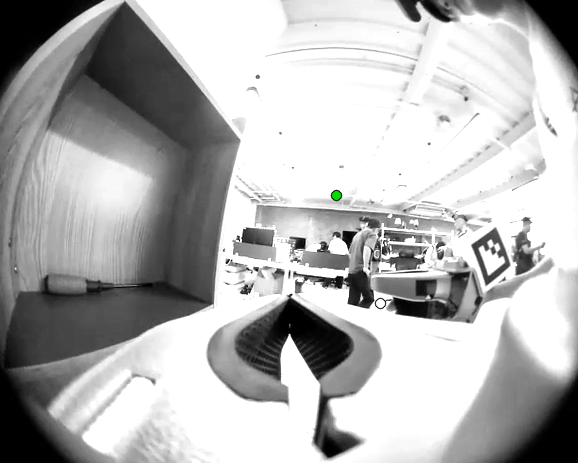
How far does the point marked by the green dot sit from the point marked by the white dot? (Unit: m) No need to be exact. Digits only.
3.2
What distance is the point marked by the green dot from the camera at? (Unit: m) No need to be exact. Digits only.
4.2
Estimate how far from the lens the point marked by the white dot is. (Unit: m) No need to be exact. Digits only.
2.6
